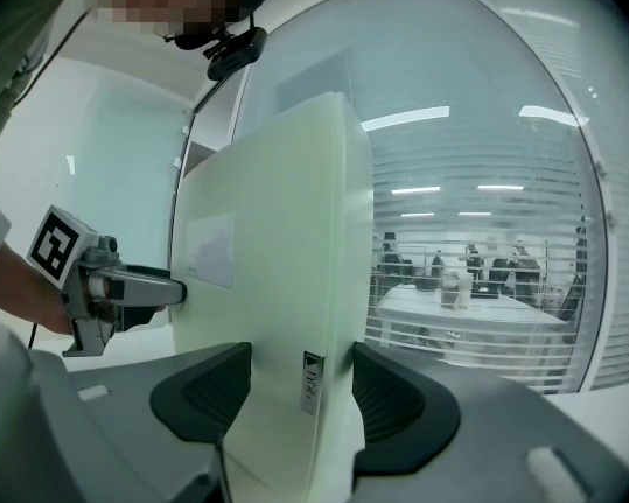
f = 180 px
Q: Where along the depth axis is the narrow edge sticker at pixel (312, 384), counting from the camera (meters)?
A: 0.072
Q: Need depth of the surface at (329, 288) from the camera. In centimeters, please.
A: 7.3
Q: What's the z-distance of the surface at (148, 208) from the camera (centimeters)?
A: 97.4
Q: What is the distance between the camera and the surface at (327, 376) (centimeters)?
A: 7.1
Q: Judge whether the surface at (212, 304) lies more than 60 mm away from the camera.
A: Yes
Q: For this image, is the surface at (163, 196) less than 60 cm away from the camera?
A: No
